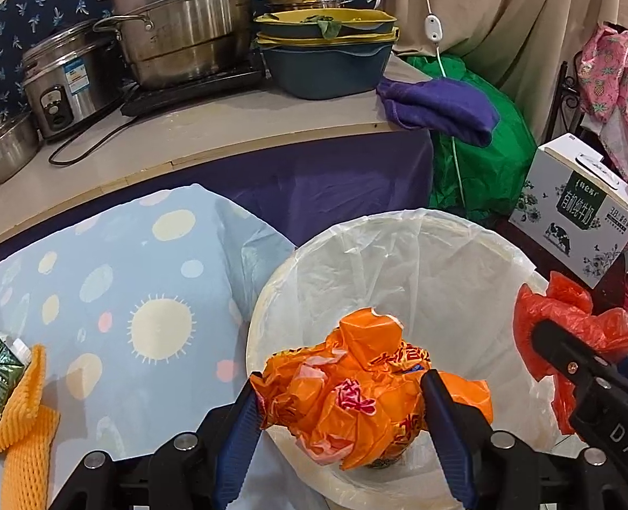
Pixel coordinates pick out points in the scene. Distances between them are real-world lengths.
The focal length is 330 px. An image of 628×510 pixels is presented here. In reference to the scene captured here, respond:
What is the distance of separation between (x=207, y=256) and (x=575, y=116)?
3.446 feet

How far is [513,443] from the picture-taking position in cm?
6.0

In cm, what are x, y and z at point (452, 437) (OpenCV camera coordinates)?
(3.6, 4.7, 7.2)

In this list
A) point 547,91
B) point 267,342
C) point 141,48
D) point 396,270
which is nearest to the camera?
point 267,342

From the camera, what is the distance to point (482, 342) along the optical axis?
1.006 feet

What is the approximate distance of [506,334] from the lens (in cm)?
26.8

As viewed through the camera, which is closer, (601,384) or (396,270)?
(601,384)

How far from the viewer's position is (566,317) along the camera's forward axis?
128 millimetres

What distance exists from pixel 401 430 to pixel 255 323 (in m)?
0.155

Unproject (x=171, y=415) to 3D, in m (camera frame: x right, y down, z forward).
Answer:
(-0.110, 0.117, 0.212)

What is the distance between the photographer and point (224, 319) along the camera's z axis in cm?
27.4

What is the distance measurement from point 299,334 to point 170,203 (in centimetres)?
23.9

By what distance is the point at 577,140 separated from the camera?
0.549 meters

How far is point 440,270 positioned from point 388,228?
0.073m

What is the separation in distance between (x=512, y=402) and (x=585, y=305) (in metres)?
0.144

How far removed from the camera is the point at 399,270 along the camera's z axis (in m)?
0.329

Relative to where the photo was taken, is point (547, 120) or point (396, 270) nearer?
point (396, 270)

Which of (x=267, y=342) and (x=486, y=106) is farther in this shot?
(x=486, y=106)

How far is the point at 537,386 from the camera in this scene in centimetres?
17.3

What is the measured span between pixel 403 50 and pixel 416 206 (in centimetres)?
45.4

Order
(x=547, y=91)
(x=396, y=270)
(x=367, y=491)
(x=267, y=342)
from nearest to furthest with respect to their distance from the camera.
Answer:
(x=367, y=491) → (x=267, y=342) → (x=396, y=270) → (x=547, y=91)

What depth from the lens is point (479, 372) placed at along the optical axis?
12.20 inches

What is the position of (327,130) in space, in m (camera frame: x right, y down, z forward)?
(0.016, -0.167, 0.424)
